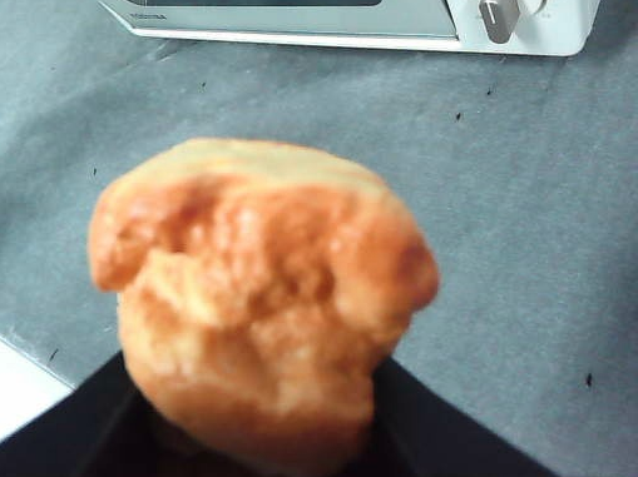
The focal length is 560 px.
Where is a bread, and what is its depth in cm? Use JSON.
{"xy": [261, 298], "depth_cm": 7.3}
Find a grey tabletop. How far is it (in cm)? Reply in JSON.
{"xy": [538, 232], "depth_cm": 30.0}
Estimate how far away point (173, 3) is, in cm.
45.3
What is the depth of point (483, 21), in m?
0.306
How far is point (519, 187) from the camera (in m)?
0.315
